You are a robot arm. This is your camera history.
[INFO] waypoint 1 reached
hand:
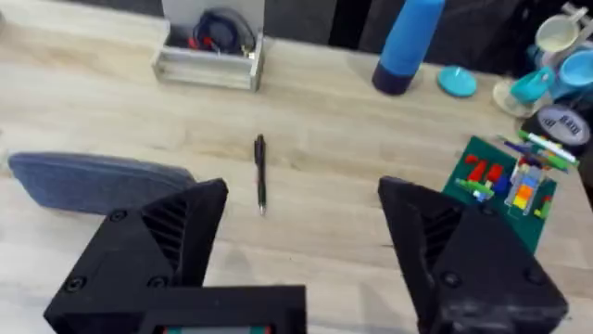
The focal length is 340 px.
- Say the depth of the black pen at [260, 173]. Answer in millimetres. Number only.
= 533
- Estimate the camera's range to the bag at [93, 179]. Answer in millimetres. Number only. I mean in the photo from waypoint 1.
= 419
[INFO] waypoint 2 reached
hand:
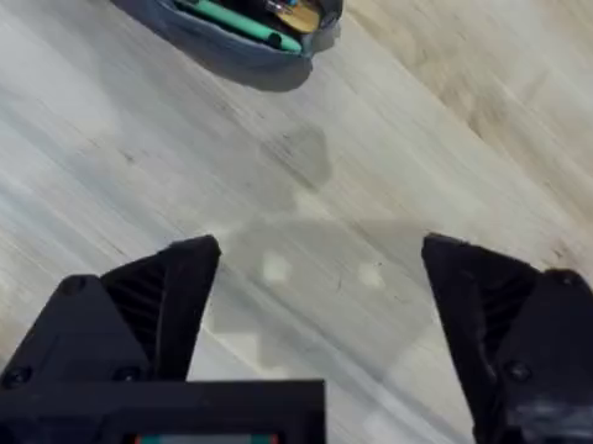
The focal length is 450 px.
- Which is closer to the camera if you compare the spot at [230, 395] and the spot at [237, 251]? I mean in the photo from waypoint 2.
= spot at [230, 395]
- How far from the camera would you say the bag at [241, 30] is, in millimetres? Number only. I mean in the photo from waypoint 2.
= 340
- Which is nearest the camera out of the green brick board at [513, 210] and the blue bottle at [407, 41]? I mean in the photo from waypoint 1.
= green brick board
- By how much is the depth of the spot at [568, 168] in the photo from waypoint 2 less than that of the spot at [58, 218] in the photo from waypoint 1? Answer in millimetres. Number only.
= 68
